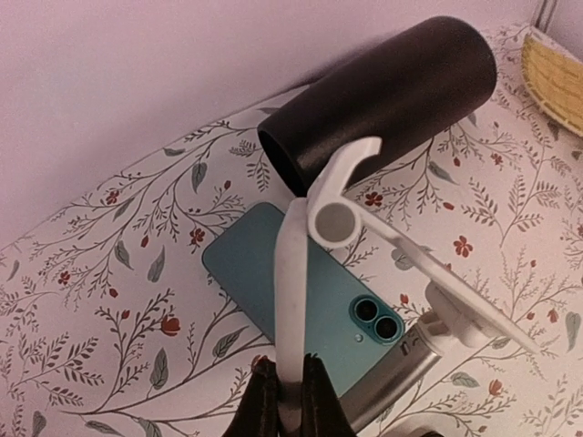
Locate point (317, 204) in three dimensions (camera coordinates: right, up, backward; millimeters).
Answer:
(6, 2, -69)

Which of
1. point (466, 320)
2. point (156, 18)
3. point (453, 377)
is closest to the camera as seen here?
point (466, 320)

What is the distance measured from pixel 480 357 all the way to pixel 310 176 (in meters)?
0.174

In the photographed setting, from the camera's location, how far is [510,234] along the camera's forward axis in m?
0.212

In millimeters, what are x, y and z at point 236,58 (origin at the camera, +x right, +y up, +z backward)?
(-48, 144, -261)

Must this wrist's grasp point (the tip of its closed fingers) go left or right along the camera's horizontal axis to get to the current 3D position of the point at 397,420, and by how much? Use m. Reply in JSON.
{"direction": "right", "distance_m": 0.070}

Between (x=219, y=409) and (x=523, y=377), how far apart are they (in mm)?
216

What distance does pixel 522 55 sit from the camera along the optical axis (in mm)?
278

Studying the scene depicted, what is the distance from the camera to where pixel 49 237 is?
26.1 centimetres

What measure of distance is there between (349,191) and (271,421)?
205 mm

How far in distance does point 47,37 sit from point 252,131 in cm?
20.5

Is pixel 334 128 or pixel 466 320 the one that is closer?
pixel 466 320

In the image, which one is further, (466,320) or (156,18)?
(156,18)

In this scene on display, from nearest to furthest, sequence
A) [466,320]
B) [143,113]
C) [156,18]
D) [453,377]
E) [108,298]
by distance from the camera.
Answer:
[466,320], [453,377], [156,18], [108,298], [143,113]

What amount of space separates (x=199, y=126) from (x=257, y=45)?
10.1 centimetres

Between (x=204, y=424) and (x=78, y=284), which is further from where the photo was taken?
(x=78, y=284)

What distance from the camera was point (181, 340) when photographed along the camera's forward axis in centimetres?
20.2

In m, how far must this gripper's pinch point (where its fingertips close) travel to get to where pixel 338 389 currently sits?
0.104

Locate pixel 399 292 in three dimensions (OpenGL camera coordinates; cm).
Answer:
(7.8, -5.5, -20.4)

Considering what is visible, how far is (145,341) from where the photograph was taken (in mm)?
203

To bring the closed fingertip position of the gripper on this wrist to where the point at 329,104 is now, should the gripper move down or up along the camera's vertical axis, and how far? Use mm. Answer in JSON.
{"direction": "up", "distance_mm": 125}

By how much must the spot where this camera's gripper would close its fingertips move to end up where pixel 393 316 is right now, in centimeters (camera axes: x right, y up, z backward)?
(6.8, -1.5, -9.5)

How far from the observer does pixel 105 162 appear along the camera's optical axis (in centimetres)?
27.2

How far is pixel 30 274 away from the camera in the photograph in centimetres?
24.1

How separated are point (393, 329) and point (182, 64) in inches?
10.48

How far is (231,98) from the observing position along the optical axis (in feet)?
0.969

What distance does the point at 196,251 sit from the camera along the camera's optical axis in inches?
9.29
